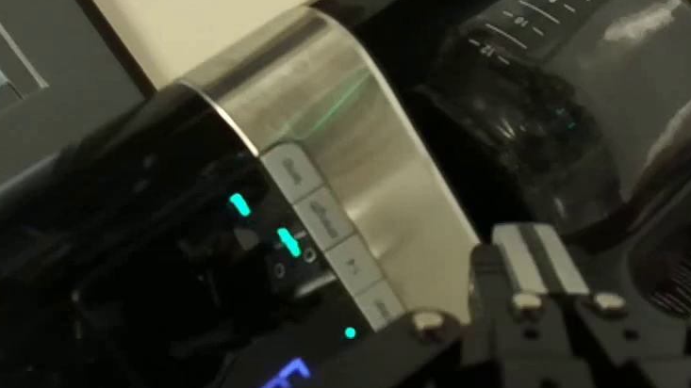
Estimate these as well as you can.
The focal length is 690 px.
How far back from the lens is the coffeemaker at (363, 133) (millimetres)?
199

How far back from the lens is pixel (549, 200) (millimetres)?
250

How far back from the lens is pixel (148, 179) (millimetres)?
182

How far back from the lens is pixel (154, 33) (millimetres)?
549

